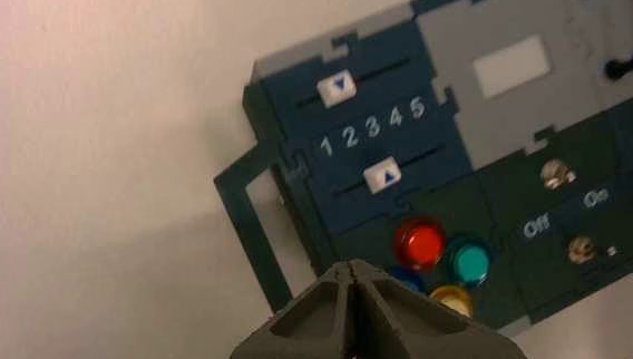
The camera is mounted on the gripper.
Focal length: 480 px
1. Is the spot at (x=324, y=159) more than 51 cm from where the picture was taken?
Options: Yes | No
No
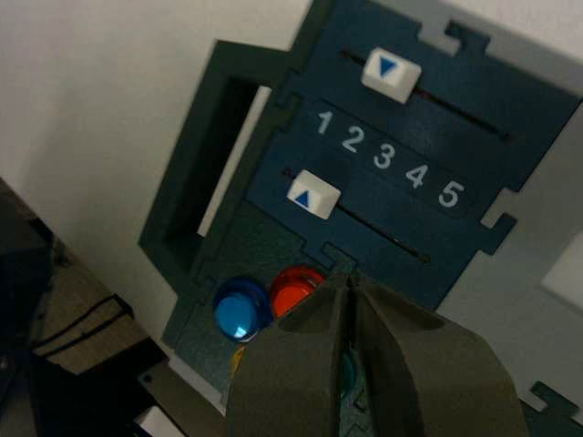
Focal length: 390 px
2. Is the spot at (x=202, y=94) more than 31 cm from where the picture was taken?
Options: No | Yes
No
